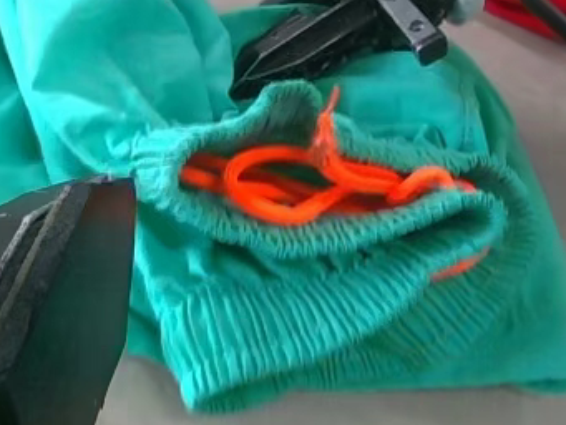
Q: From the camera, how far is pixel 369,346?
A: 189 mm
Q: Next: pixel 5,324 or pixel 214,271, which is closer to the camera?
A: pixel 5,324
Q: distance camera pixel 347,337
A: 171 mm
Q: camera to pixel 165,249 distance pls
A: 174 mm
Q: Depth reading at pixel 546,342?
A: 202 mm
